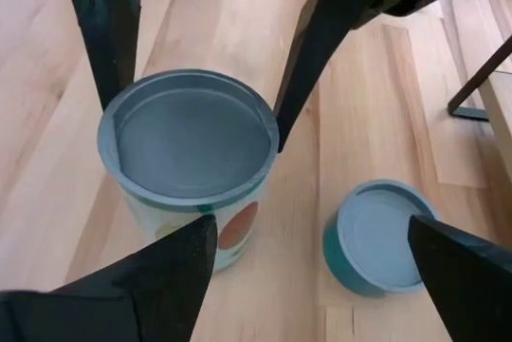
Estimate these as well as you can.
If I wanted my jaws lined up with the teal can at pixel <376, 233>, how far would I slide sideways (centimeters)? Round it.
right: 4
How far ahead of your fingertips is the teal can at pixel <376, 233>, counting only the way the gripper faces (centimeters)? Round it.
6
